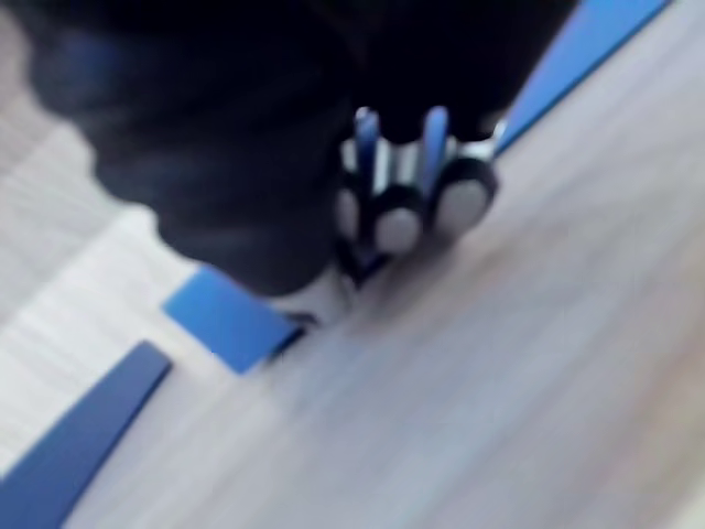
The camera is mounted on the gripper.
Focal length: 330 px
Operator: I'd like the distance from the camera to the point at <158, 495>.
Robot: 4.4 inches
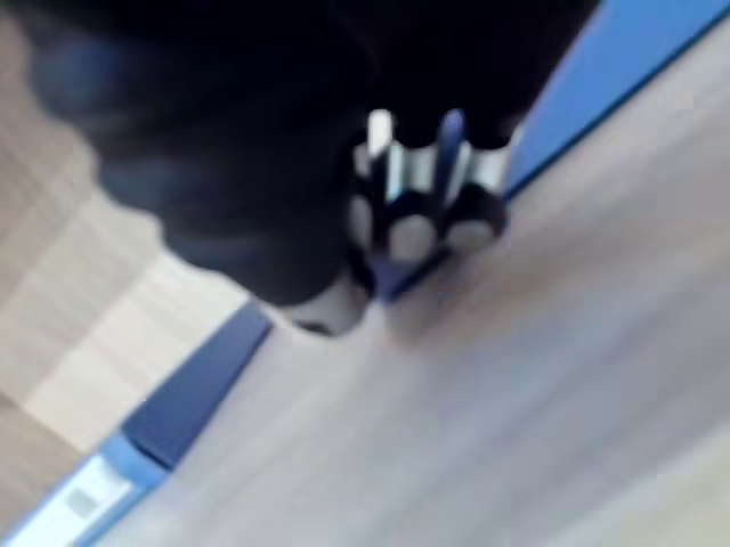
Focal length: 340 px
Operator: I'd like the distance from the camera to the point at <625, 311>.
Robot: 2.6 inches
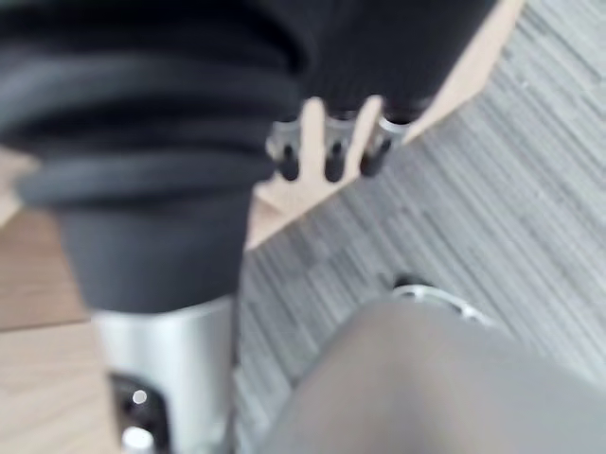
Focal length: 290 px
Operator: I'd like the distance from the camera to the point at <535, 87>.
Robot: 21.5 inches
